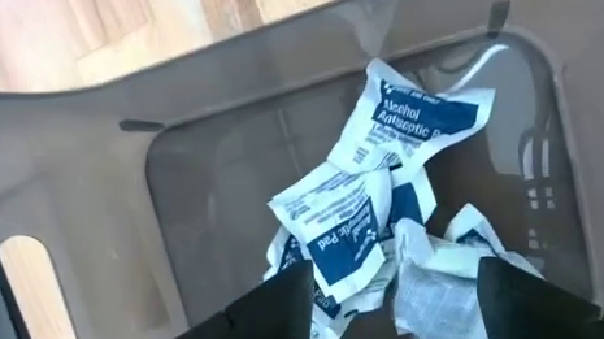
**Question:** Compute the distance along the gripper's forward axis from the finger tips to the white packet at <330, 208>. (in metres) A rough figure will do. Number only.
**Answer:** 0.05

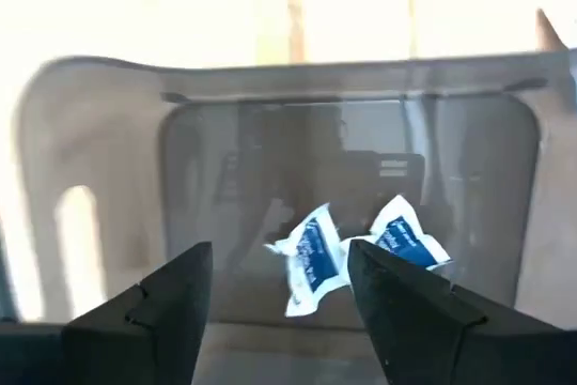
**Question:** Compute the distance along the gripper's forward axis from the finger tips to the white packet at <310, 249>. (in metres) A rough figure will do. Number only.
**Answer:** 0.04

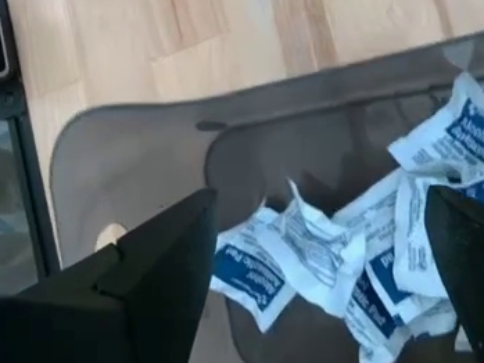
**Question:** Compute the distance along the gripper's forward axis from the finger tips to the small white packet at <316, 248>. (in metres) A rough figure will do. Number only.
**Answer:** 0.05

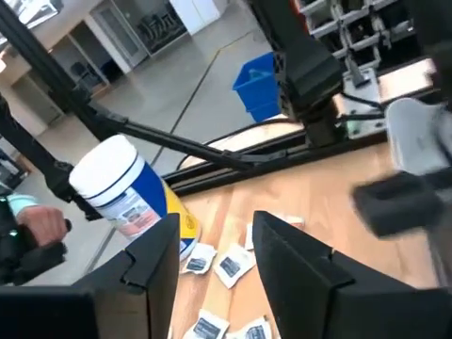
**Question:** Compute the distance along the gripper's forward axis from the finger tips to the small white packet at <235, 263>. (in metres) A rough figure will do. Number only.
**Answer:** 0.26

